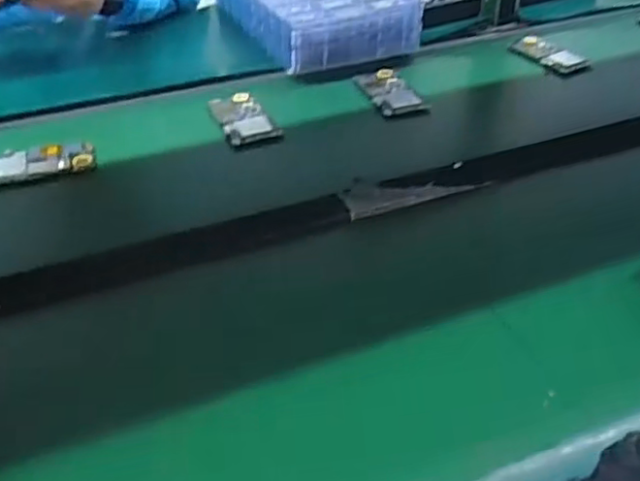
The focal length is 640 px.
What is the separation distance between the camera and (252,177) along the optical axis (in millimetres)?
793

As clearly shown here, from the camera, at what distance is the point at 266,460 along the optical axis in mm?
458

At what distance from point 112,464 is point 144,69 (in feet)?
2.871

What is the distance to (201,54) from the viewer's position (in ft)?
3.862

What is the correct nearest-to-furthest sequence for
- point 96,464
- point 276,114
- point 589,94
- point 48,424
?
point 96,464, point 48,424, point 276,114, point 589,94

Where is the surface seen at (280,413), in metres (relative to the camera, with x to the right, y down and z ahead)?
(-0.029, 0.127, 0.473)

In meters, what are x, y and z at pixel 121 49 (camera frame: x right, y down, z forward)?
(-0.355, -0.341, 1.150)

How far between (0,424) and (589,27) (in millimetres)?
1110

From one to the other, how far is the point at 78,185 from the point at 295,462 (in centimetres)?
44.4

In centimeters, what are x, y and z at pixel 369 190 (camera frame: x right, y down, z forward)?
(5.2, -5.2, 67.4)

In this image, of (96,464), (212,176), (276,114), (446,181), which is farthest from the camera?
(276,114)

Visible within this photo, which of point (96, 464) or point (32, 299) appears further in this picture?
point (32, 299)

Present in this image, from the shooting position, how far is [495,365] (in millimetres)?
513

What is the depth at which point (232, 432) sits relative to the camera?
0.463m

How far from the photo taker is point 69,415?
0.513 metres

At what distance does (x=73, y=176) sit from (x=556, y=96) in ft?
2.602

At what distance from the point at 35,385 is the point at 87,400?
45mm

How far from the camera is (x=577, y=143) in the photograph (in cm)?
85.8

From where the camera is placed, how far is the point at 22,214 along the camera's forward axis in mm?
719

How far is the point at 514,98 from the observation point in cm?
110.3

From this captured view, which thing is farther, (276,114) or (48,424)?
(276,114)

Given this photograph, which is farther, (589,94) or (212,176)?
(589,94)

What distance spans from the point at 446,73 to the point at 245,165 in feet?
1.223
